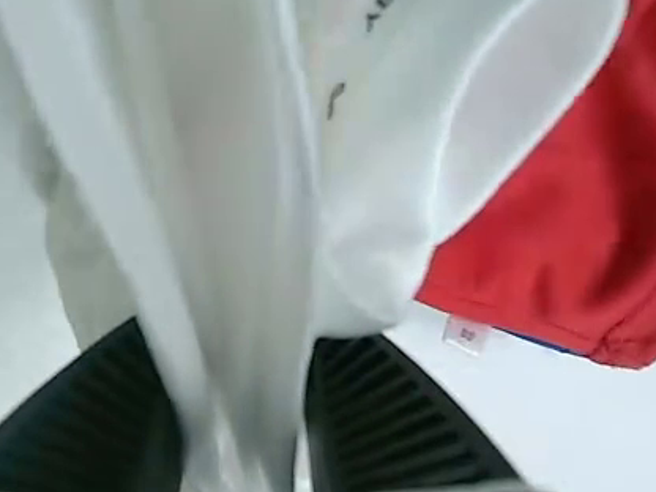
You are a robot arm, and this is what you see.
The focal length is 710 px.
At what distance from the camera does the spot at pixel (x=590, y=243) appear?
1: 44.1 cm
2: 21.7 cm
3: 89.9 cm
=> 2
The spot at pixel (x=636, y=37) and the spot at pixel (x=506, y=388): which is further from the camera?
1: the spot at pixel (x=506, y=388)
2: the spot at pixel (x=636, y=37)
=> 1
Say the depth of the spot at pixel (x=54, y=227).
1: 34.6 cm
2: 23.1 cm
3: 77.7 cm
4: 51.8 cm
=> 2
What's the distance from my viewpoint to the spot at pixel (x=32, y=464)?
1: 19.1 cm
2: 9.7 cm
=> 2
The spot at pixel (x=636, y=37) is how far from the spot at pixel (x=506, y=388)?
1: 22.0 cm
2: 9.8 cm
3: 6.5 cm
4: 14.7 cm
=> 4
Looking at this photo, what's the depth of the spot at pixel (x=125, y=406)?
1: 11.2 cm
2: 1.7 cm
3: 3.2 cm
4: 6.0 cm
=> 1
